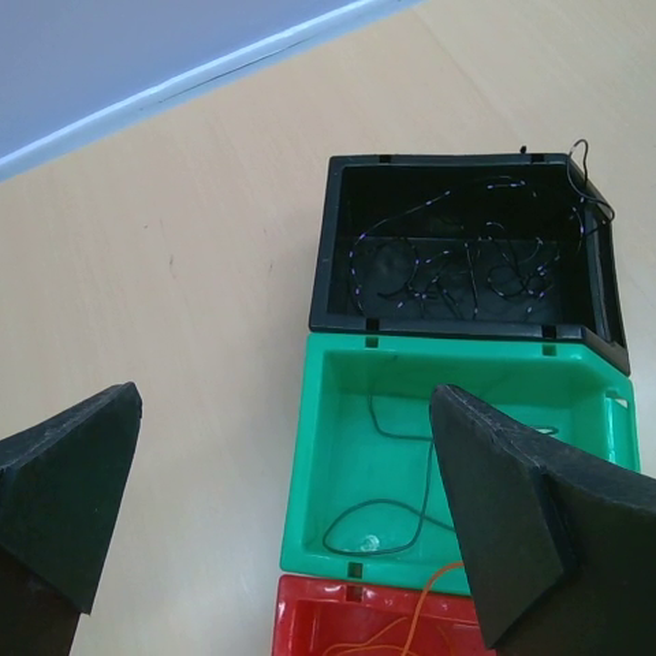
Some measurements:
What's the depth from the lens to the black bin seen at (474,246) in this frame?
Approximately 0.380 m.

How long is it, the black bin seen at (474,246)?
I make the black bin seen at (474,246) about 0.177 m.

